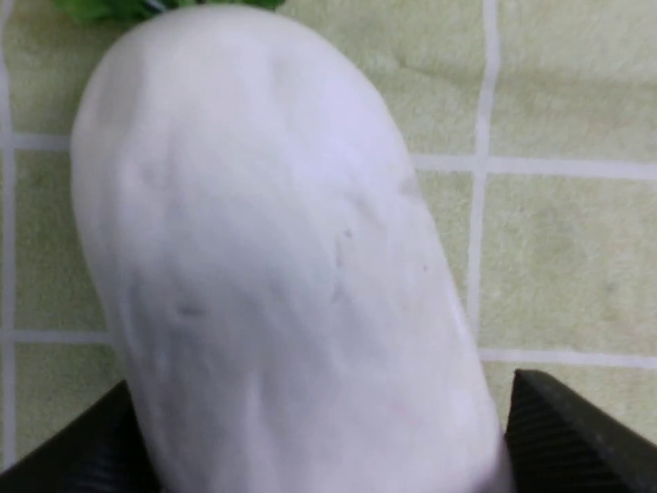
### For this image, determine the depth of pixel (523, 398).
around 10.8 centimeters

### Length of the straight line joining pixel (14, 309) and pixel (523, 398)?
around 10.1 centimeters

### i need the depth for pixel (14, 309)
around 12.7 centimeters

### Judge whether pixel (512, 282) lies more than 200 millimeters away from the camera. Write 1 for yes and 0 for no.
0

